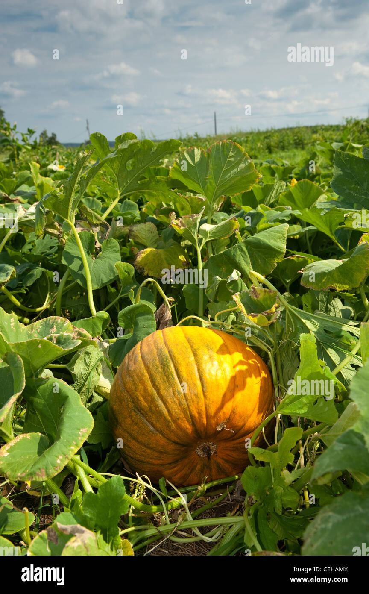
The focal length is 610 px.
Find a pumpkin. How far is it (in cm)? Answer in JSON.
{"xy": [188, 404], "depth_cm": 115.1}
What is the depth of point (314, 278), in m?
1.27
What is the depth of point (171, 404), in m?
1.16
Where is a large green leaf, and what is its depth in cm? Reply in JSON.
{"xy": [215, 170], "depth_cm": 151.8}
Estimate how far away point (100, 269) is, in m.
1.53
